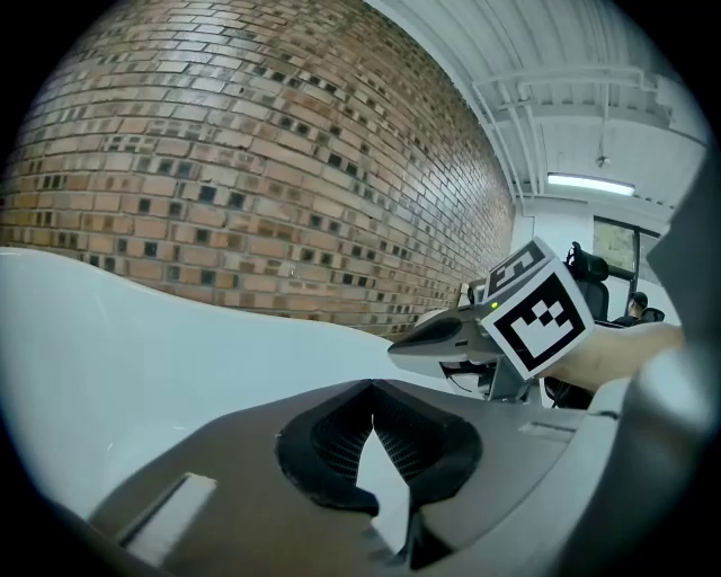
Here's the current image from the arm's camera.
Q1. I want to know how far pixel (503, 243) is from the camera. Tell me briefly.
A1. The z-distance from the camera to pixel (503, 243) is 196.3 cm.

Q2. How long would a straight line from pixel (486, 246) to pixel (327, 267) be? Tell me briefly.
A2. Measured point to point, pixel (486, 246) and pixel (327, 267) are 170.8 cm apart.

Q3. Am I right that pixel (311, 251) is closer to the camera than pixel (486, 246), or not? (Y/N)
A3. Y.

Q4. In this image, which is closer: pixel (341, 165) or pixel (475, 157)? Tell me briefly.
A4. Of the two, pixel (341, 165) and pixel (475, 157), the one nearest the camera is pixel (341, 165).

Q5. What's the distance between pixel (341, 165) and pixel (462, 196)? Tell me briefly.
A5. The segment joining pixel (341, 165) and pixel (462, 196) has a length of 97.1 cm.

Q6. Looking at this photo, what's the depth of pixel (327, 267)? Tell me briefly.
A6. Pixel (327, 267) sits 61.6 cm from the camera.

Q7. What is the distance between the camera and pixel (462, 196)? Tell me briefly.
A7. The distance from the camera to pixel (462, 196) is 104.6 cm.

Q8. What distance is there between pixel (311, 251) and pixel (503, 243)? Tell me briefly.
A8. The segment joining pixel (311, 251) and pixel (503, 243) has a length of 260.3 cm.

